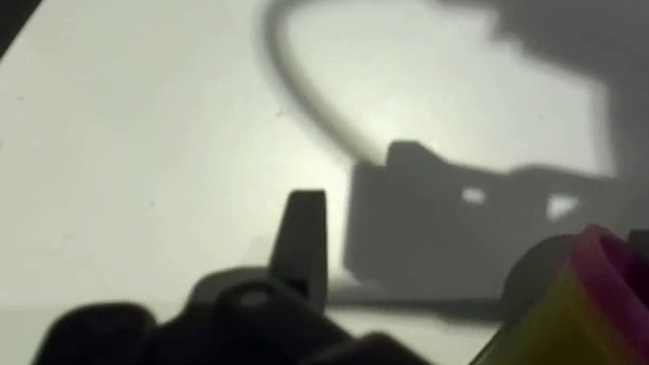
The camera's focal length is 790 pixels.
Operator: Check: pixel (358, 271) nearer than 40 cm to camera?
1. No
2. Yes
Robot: 2.
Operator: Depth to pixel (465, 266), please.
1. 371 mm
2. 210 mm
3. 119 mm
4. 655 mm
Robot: 2.
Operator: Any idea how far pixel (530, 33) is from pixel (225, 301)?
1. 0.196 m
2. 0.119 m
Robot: 2.
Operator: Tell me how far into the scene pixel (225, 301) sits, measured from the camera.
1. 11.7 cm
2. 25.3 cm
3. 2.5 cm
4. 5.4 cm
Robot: 1.
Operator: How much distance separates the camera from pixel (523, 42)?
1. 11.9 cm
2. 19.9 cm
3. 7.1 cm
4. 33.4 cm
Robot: 2.
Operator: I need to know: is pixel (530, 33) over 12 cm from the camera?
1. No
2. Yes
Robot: 2.
